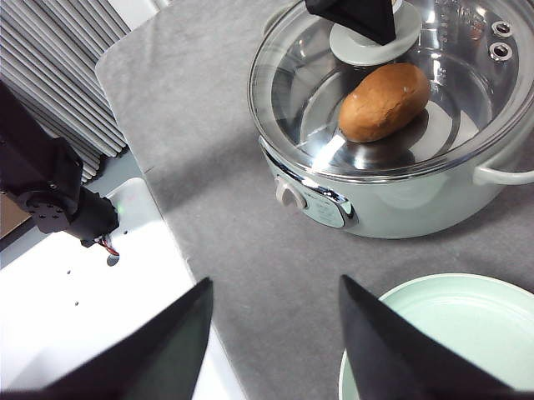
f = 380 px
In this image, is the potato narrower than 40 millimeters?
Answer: no
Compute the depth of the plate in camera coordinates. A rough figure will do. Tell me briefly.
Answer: 329 millimeters.
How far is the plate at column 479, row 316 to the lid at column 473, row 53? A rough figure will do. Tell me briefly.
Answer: 237 millimeters
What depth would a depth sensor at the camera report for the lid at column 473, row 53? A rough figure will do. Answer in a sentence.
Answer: I'd say 349 millimeters.
